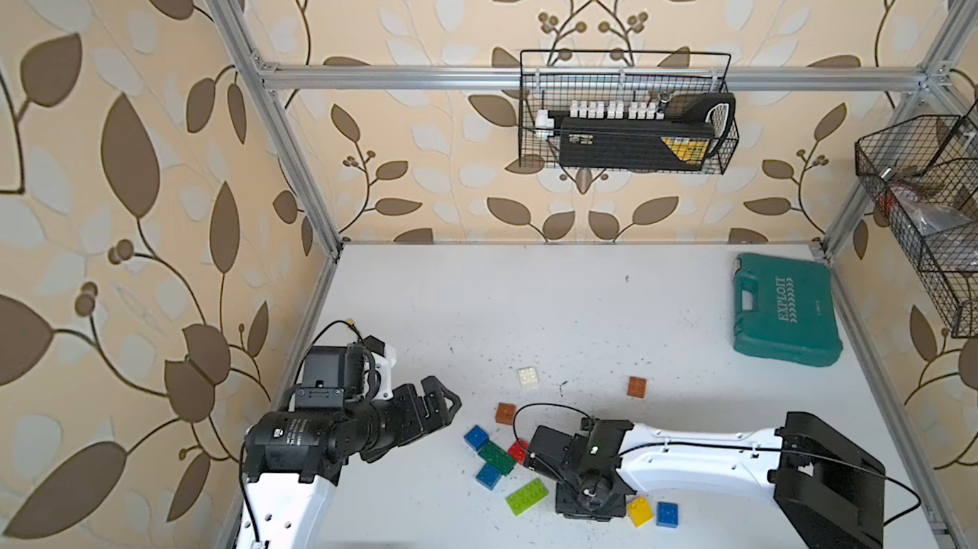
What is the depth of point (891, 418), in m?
0.98
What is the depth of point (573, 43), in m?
0.90
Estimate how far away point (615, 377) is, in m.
1.01
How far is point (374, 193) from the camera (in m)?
1.15
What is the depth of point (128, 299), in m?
0.68
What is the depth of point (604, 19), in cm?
87.0
